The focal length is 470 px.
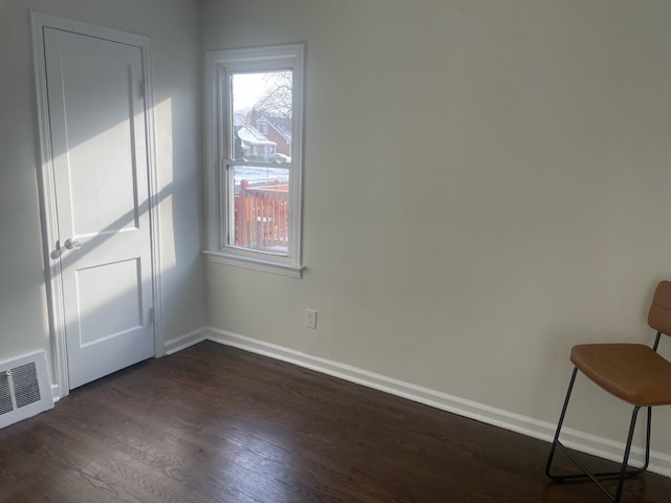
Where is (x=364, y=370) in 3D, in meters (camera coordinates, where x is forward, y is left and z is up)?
(3.02, -0.18, -0.76)

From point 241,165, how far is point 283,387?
1559 millimetres

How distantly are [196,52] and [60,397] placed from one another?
2389 millimetres

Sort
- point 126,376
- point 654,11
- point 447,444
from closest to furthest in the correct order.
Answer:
point 654,11 → point 447,444 → point 126,376

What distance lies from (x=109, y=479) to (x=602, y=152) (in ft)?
8.81

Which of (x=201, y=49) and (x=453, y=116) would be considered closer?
(x=453, y=116)

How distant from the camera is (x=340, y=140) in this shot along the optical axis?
288 cm

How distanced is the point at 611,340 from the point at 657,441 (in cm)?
51

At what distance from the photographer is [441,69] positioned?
2.51 meters

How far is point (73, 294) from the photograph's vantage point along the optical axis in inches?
109

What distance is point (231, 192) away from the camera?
3488 mm

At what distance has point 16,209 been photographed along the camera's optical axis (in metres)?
2.43

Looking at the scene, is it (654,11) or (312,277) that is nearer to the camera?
(654,11)

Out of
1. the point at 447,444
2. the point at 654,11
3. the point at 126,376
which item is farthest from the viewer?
the point at 126,376

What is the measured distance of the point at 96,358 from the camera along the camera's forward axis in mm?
2939

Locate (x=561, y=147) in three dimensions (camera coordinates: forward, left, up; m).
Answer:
(2.29, -1.09, 0.50)

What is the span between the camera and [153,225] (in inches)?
125

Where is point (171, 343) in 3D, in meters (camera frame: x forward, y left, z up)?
(3.42, 1.19, -0.66)

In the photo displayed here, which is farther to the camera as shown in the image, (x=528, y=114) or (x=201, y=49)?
(x=201, y=49)

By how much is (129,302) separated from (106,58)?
1506 millimetres

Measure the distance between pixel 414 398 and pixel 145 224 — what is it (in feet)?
6.75

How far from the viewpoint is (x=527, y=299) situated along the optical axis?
2459mm

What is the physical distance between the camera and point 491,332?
8.46ft
